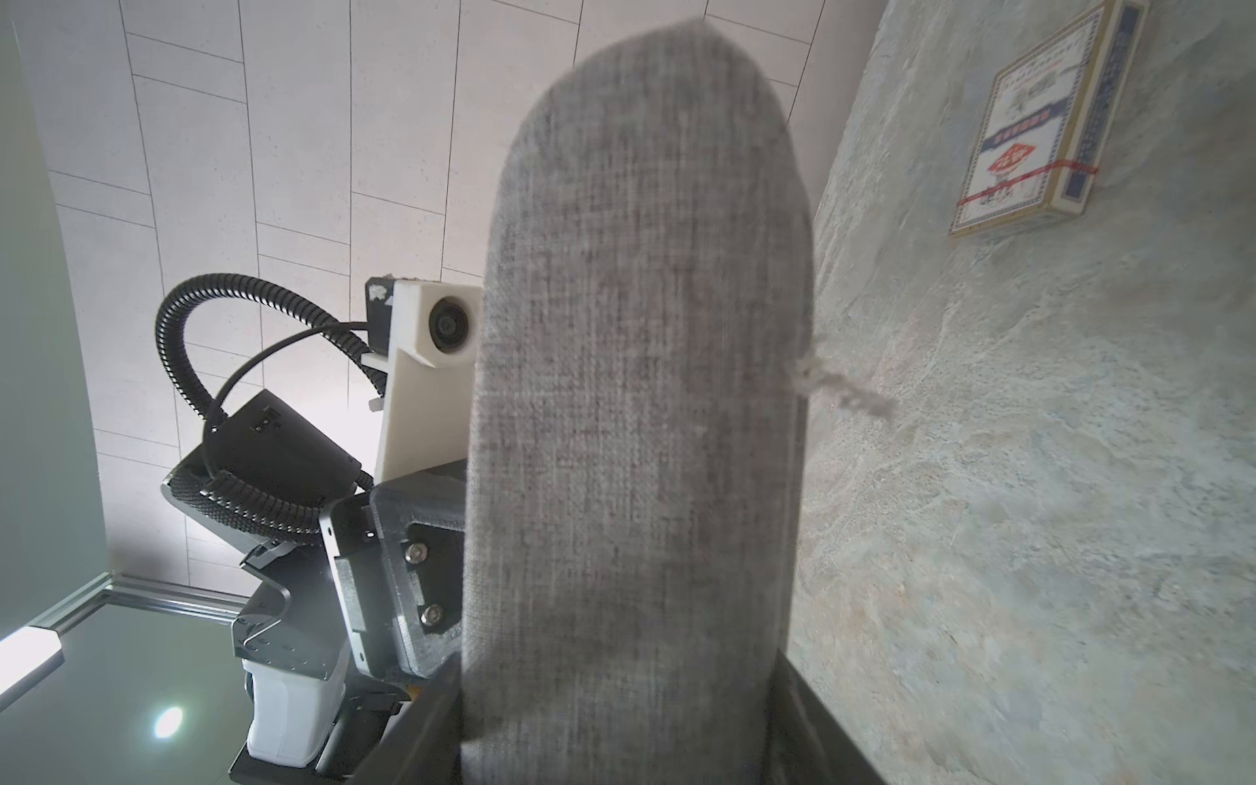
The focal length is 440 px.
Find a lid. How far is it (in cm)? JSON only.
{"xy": [639, 341], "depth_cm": 6.4}
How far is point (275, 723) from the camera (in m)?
0.298
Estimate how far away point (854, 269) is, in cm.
40.5
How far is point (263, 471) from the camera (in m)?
0.219
